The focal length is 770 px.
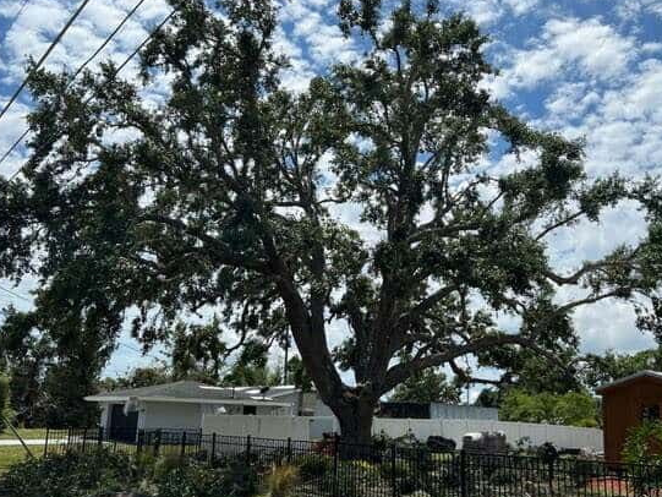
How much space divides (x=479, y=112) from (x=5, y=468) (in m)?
19.3

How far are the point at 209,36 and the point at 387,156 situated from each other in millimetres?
6706

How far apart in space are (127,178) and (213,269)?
3.93m

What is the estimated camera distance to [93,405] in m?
60.3

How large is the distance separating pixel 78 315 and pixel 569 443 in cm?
2824

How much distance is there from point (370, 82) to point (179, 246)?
335 inches

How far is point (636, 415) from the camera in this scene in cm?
2352

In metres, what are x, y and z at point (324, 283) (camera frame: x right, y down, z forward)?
(-0.19, 1.09, 24.25)

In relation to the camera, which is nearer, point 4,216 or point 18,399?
point 4,216

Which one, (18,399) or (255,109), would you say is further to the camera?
(18,399)

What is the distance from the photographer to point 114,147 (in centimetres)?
2271

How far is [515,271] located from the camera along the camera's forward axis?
21545mm

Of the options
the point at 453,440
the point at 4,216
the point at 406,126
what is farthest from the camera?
the point at 453,440

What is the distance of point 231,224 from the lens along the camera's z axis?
22635 mm

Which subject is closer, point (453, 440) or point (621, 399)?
point (621, 399)

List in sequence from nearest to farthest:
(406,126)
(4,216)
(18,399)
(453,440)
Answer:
(4,216) < (406,126) < (453,440) < (18,399)

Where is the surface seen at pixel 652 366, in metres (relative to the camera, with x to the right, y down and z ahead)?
(19.06, 6.99, 45.15)

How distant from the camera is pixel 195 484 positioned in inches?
709

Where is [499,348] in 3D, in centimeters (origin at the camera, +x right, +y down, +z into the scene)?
(618, 365, 2813)

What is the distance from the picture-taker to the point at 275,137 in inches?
952

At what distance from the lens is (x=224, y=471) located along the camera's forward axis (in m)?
19.8

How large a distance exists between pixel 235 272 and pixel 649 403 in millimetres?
13624

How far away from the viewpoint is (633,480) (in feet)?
40.7
